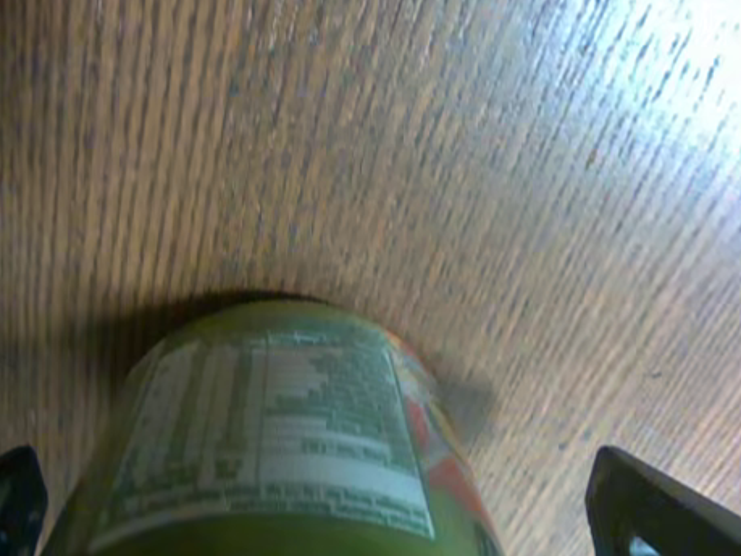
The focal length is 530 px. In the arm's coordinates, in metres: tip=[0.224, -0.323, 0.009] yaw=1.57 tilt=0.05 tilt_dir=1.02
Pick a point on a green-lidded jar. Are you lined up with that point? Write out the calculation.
Green-lidded jar: pixel (278, 464)
Spot straight below the gripper: (317, 407)
Error right in the picture ≈ -0.005 m
Error up in the picture ≈ 0.029 m (as if seen from straight overhead; perspective puts the point's pixel below the landing spot)
Picture right, in the arm's axes = (cos(yaw), sin(yaw)) = (cos(1.57), sin(1.57)) = (0.001, 1.000)
Picture up, in the arm's axes = (-sin(yaw), cos(yaw)) = (-1.000, 0.001)
Move = error right × picture right + error up × picture up = -0.005 × (0.001, 1.000) + 0.029 × (-1.000, 0.001) = (-0.029, -0.005) m
Goal = tip + move = (0.224, -0.323) + (-0.029, -0.005) = (0.195, -0.328) m
Length of the move = √((-0.029)² + (-0.005)²) = 0.029 m
Lined up (within 0.02 m)? 0.029 ≥ 0.02, so no
